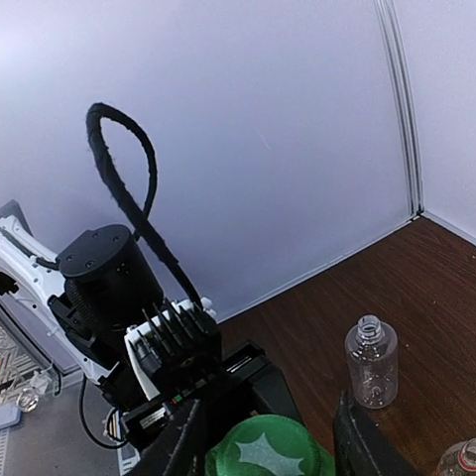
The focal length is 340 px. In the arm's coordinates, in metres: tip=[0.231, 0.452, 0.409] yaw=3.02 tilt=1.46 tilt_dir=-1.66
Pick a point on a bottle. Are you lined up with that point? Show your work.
Bottle: at (371, 341)
Spot straight below the gripper: below the image
Offset right in the image ≈ 0.059 m
Offset up in the image ≈ 0.210 m
Image right, in the arm's axes = (cos(yaw), sin(yaw)) = (cos(3.02), sin(3.02)) = (-0.993, 0.121)
Image up, in the arm's axes = (-sin(yaw), cos(yaw)) = (-0.121, -0.993)
Move = offset right × image right + offset up × image up = 0.059 × (-0.993, 0.121) + 0.210 × (-0.121, -0.993) = (-0.084, -0.201) m
Goal = tip + move = (0.231, 0.452) + (-0.084, -0.201) = (0.147, 0.251) m
Length of the move = √((-0.084)² + (-0.201)²) = 0.218 m
Lined up (within 0.02 m)? 0.218 ≥ 0.02, so no
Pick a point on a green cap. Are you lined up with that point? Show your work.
Green cap: at (267, 445)
Spot straight below the gripper: below the image
Offset right in the image ≈ -0.001 m
Offset up in the image ≈ -0.011 m (as if seen from straight overhead; perspective puts the point's pixel above the landing spot)
Image right, in the arm's axes = (cos(yaw), sin(yaw)) = (cos(3.02), sin(3.02)) = (-0.993, 0.121)
Image up, in the arm's axes = (-sin(yaw), cos(yaw)) = (-0.121, -0.993)
Move = offset right × image right + offset up × image up = -0.001 × (-0.993, 0.121) + (-0.011) × (-0.121, -0.993) = (0.002, 0.011) m
Goal = tip + move = (0.231, 0.452) + (0.002, 0.011) = (0.233, 0.463) m
Length of the move = √(0.002² + 0.011²) = 0.011 m
Lined up (within 0.02 m)? 0.011 < 0.02, so yes
